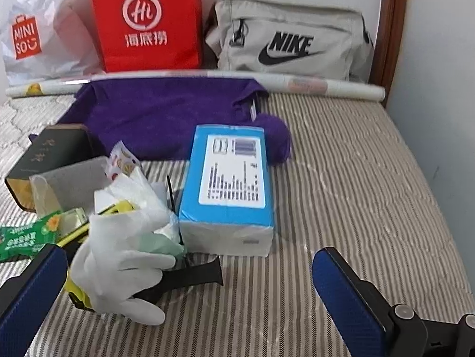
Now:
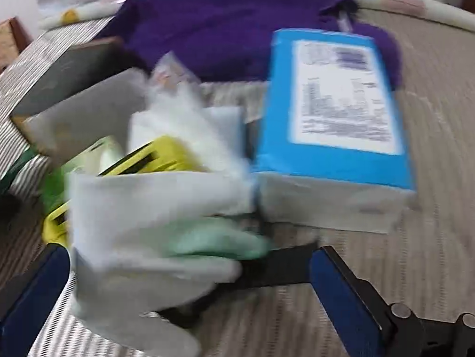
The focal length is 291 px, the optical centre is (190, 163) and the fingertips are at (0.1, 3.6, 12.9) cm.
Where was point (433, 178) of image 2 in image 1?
[308, 220]
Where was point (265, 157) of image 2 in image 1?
[183, 212]
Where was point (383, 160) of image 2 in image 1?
[255, 211]
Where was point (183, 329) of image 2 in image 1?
[151, 304]
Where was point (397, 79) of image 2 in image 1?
[287, 154]
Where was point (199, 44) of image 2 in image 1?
[142, 129]
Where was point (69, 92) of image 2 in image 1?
[52, 165]
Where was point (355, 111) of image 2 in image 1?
[241, 183]
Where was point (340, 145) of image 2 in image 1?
[229, 204]
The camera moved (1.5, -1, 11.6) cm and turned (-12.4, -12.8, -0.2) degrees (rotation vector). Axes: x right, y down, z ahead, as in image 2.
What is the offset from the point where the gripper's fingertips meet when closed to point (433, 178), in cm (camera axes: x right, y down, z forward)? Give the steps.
In image 1: (308, 220)
Lens distortion: too large to triangulate
Depth by eye ≈ 17.0 cm
Right of the camera ≈ 19.3 cm
Down from the camera ≈ 1.2 cm
From the fingertips = (right, down, depth) - fingertips = (19.3, 1.2, 17.0) - (0.1, 3.6, 12.9) = (19.2, -2.4, 4.1) cm
Between the fingers? no
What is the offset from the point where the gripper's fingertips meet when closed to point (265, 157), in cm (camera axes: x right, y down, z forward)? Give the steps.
In image 1: (183, 212)
Lens distortion: small
With the camera's turn undone = (183, 212) rotated by (12.4, 12.8, 0.2) degrees = (249, 149)
Parallax in x = 249 - 265 = -16 px
Pixels from centre = 249 - 190 = 59 px
Depth = (focal length · move right - pixels from centre · move ahead) / parallax = (291 · 1.5 - 59 · 11.6) / (-16) = (436.5 - 684.4) / (-16) = -247.9 / (-16) = 15.5 cm
Right of the camera = (x - centre x) · depth / focal length = (265 - 190) · 15.5 / 291 = 4.0 cm
Down from the camera = (y - centre y) · depth / focal length = (157 - 163) · 15.5 / 291 = -0.3 cm
From the fingertips = (right, down, depth) - fingertips = (4.0, -0.3, 15.5) - (0.1, 3.6, 12.9) = (3.9, -3.9, 2.6) cm
Between the fingers? no
